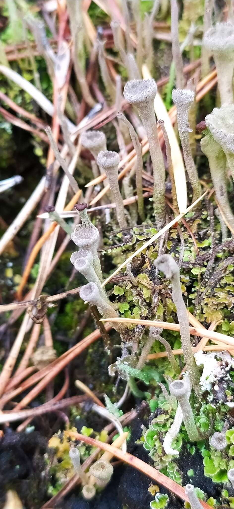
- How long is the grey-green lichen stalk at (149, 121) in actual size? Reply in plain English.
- around 2.2 centimetres
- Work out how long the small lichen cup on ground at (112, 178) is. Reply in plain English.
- That's around 1.3 centimetres.
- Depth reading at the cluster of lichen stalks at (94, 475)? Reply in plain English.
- The cluster of lichen stalks at (94, 475) sits about 6.7 centimetres away.
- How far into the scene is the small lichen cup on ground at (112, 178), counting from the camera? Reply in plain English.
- Looks like 8.0 centimetres.
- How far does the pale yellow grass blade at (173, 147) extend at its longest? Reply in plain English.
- Estimated 2.6 centimetres.
